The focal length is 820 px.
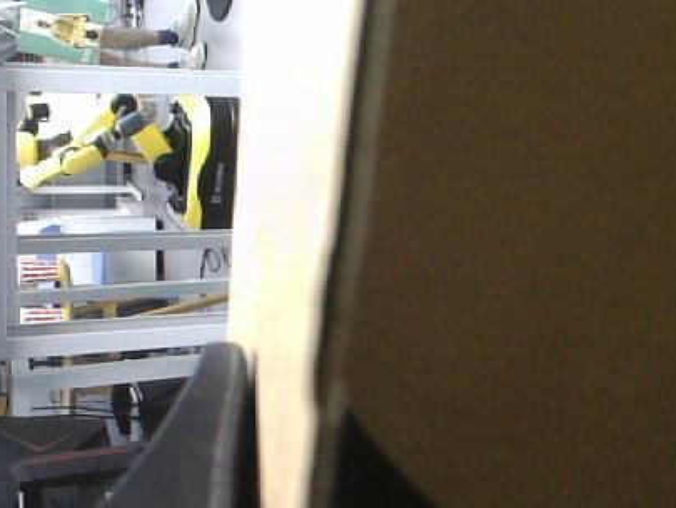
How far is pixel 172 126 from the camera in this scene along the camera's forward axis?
3518 mm

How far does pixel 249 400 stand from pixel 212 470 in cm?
1.9

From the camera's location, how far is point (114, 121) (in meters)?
3.710

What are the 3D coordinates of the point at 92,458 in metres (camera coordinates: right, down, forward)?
(-0.500, 0.417, 1.688)

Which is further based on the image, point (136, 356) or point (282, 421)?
point (136, 356)

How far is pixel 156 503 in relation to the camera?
7.7 cm

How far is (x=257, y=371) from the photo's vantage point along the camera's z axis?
0.106m

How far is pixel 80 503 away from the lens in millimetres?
1666

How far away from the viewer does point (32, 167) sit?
12.338ft

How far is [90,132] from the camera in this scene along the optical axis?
371.6 cm

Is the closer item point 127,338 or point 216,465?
point 216,465

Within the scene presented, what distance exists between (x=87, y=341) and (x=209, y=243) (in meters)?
1.434

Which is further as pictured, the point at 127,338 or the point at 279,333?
the point at 127,338

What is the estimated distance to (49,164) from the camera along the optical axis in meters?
3.728

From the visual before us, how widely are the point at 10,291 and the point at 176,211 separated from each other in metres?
1.814

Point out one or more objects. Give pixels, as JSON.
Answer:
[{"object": "box", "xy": [563, 162]}]

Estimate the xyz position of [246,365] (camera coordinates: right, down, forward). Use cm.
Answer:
(-1.2, 1.5, 11.0)

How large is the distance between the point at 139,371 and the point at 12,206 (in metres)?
0.541
